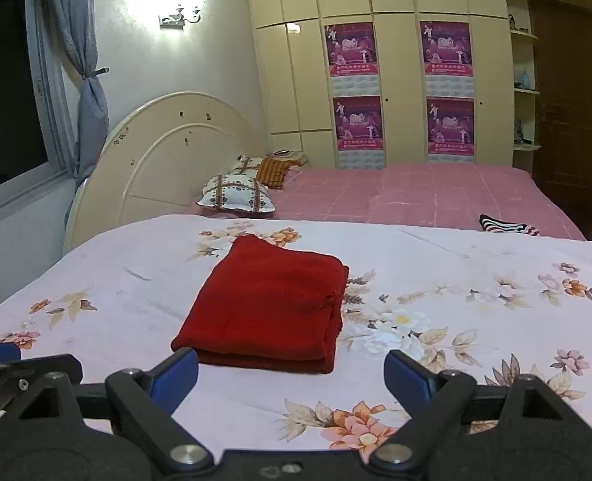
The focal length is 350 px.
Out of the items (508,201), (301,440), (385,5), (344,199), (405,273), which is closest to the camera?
(301,440)

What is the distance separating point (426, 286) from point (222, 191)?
4.396 ft

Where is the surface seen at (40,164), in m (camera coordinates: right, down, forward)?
(-1.081, -0.356, 1.173)

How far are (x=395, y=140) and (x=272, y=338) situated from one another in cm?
259.0

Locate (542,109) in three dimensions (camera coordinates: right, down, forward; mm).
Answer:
(2259, -1280, 2482)

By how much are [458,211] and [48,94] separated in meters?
1.819

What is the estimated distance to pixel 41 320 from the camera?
0.548 metres

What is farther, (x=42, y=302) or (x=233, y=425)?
(x=42, y=302)

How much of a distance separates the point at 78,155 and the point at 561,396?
1.636m

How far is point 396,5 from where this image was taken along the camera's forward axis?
2.171 metres

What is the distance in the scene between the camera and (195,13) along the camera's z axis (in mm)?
1731

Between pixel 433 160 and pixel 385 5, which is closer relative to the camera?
pixel 385 5

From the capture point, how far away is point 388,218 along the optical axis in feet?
4.538

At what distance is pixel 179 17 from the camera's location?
5.565 feet

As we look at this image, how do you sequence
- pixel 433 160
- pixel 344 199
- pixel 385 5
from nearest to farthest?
pixel 344 199
pixel 385 5
pixel 433 160

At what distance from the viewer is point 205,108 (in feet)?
6.622

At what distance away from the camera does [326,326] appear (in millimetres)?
434

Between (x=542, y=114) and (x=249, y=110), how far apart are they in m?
2.644

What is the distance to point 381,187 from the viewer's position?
180.1cm

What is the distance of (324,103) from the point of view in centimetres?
272.9

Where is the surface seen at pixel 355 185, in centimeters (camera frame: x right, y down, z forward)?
(34.9, -32.8, 204.4)

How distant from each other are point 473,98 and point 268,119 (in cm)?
172.6

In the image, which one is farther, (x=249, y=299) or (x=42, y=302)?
(x=42, y=302)
